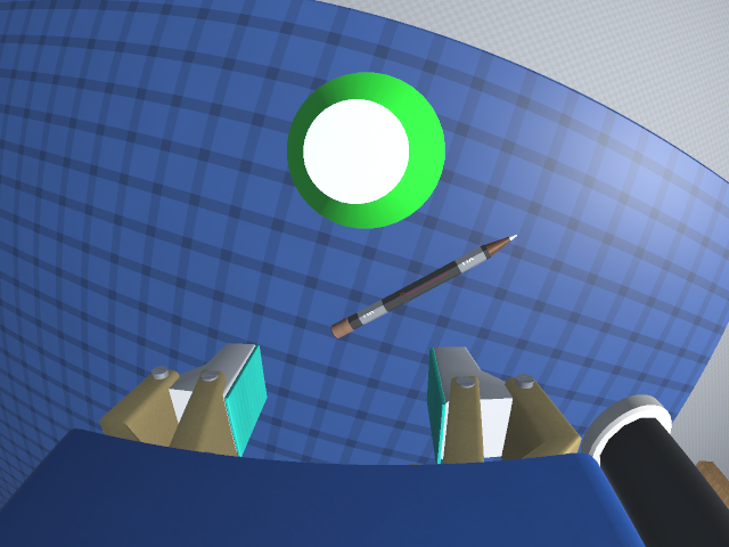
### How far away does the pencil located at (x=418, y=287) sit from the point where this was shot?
0.265 m

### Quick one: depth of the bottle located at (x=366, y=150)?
0.112 m

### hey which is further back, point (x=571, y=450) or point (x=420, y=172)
point (x=420, y=172)

